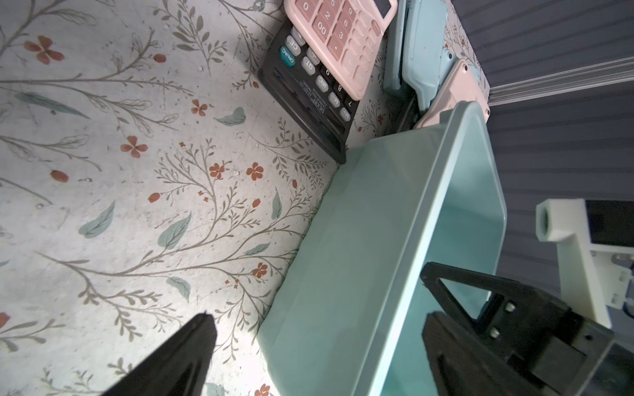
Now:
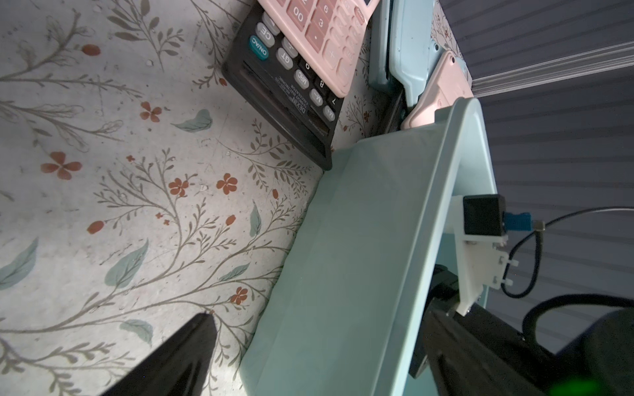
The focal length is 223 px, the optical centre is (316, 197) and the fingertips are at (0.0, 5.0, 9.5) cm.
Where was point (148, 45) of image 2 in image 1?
[200, 54]
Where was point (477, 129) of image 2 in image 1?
[479, 129]
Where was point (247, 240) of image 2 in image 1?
[269, 222]
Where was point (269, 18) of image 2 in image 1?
[297, 32]
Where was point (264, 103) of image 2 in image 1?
[290, 103]
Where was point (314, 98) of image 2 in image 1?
[333, 100]
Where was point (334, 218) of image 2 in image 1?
[345, 207]
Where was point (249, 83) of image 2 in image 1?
[279, 86]
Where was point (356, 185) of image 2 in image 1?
[367, 177]
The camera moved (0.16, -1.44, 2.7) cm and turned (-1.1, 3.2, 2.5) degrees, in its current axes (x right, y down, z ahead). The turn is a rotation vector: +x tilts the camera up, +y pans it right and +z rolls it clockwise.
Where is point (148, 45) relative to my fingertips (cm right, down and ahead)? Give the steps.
Same point in image 1: (200, 54)
Lens distortion: small
Corrected for the turn = (200, 54) rotated by (1.1, -3.2, -2.5) degrees = (175, 49)
Parallax in x = 175 − 148 = 27 px
Pixels from centre = 175 − 316 = -141 px
Depth = (focal length × move right − pixels from centre × move ahead) ÷ parallax = (223 × 0.16 − (-141) × 2.7) ÷ 27 = (35.68 − (-380.7)) ÷ 27 = 416.38 ÷ 27 = 15.4 cm
Right of the camera ≈ -11.6 cm
Down from the camera ≈ -9.9 cm
Offset = (right, down, depth) − fingertips = (-11.6, -9.9, 15.4) − (0.0, 5.0, 9.5) = (-11.6, -14.9, 5.9) cm
Would the fingertips close on that exact spot? no
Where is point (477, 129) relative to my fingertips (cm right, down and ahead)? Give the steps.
Same point in image 1: (479, 129)
Lens distortion: small
Corrected for the turn = (479, 129) rotated by (1.1, -3.2, -2.5) degrees = (458, 120)
Parallax in x = 458 − 477 = -19 px
Pixels from centre = 458 − 316 = 142 px
Depth = (focal length × move right − pixels from centre × move ahead) ÷ parallax = (223 × 0.16 − 142 × 2.7) ÷ (-19) = (35.68 − 383.4) ÷ (-19) = -347.72 ÷ (-19) = 18.3 cm
Right of the camera ≈ 13.3 cm
Down from the camera ≈ -5.3 cm
Offset = (right, down, depth) − fingertips = (13.3, -5.3, 18.3) − (0.0, 5.0, 9.5) = (13.3, -10.3, 8.8) cm
Would the fingertips close on that exact spot? no
